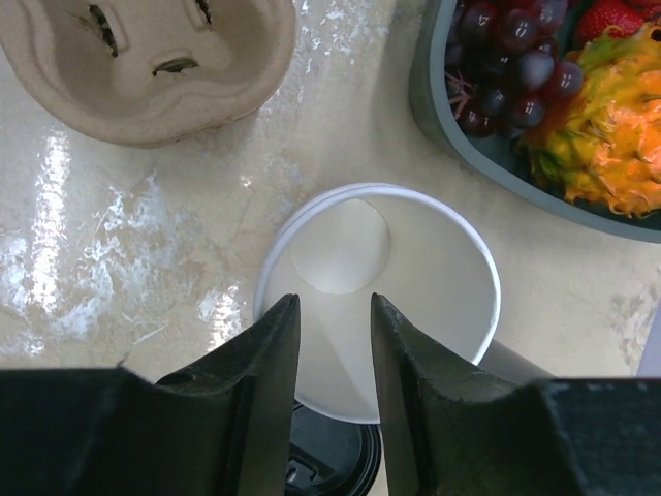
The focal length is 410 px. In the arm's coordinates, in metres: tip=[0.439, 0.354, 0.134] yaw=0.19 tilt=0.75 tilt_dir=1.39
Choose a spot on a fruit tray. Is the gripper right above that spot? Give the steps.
Fruit tray: pixel (435, 119)
Going straight down, the gripper lands at: (278, 250)
Offset right in the image ≈ 0.072 m
Offset up in the image ≈ 0.075 m
Image right, in the arm's axes = (cos(yaw), sin(yaw)) = (cos(0.19), sin(0.19)) = (0.982, 0.189)
Image up, in the arm's axes = (-sin(yaw), cos(yaw)) = (-0.189, 0.982)
Move = offset right × image right + offset up × image up = 0.072 × (0.982, 0.189) + 0.075 × (-0.189, 0.982) = (0.057, 0.087) m
Target = tip + move = (0.439, 0.354) + (0.057, 0.087) = (0.496, 0.441) m
Distance to move = √(0.057² + 0.087²) = 0.104 m
Lined up (within 0.02 m)? 0.104 ≥ 0.02, so no
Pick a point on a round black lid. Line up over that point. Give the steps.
Round black lid: pixel (334, 454)
Going straight down, the gripper lands at: (278, 250)
Offset right in the image ≈ 0.032 m
Offset up in the image ≈ -0.144 m
Image right, in the arm's axes = (cos(yaw), sin(yaw)) = (cos(0.19), sin(0.19)) = (0.982, 0.189)
Image up, in the arm's axes = (-sin(yaw), cos(yaw)) = (-0.189, 0.982)
Move = offset right × image right + offset up × image up = 0.032 × (0.982, 0.189) + (-0.144) × (-0.189, 0.982) = (0.059, -0.135) m
Target = tip + move = (0.439, 0.354) + (0.059, -0.135) = (0.498, 0.219) m
Distance to move = √(0.059² + (-0.135)²) = 0.147 m
Lined up to begin with (within 0.02 m)? 0.147 ≥ 0.02, so no
